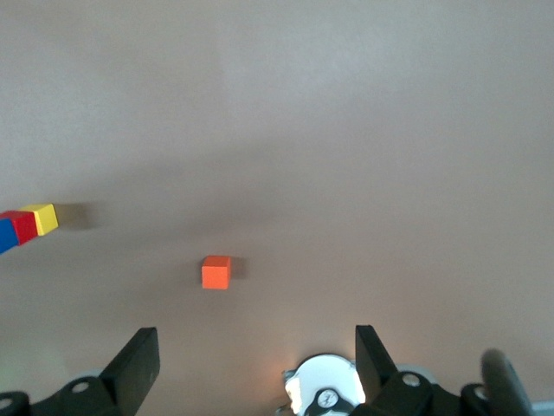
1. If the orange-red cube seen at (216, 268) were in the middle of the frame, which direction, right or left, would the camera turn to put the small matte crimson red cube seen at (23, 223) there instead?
Left.
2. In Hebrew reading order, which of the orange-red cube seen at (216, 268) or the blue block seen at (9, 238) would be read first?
The orange-red cube.
